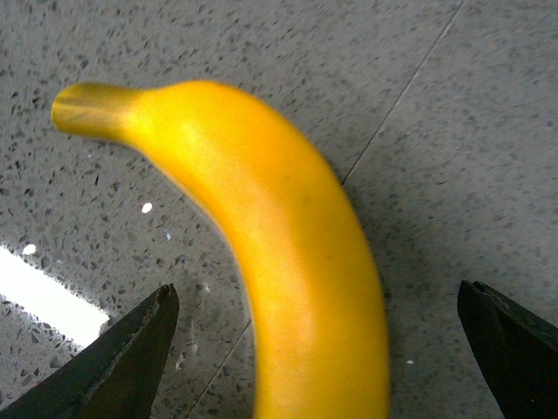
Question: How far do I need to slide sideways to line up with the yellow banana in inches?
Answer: 0.3 in left

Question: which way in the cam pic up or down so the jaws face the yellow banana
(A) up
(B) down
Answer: (A) up

